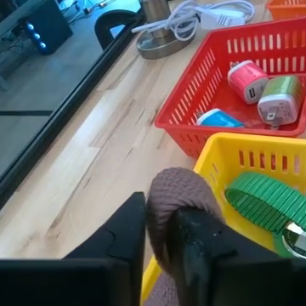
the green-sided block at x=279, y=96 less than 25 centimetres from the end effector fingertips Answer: Yes.
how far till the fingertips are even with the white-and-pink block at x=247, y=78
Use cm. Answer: 18.0 centimetres.
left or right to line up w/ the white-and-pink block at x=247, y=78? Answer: Right.
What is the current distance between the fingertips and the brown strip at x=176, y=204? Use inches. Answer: 0.8 inches.
